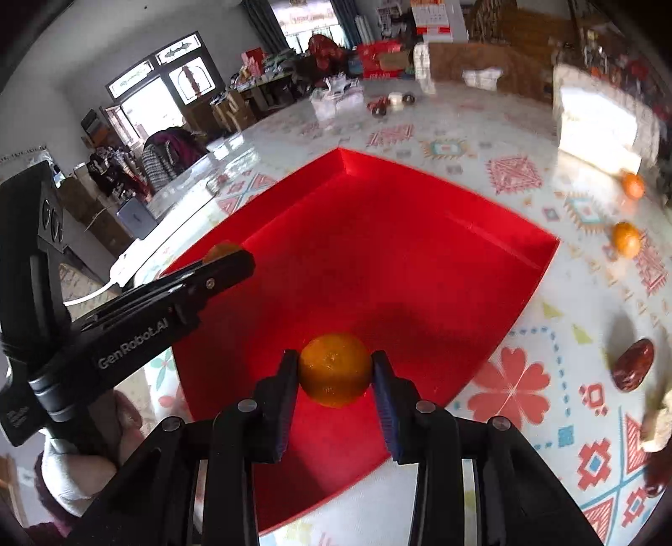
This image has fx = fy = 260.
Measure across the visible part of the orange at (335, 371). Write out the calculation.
Physical size ≈ 3.4 cm
Opposite edges: (335, 333), (335, 408)
Size in the image = 408 − 333 = 75 px
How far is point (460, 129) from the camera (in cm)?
28.7
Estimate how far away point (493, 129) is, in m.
0.271
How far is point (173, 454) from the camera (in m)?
0.051
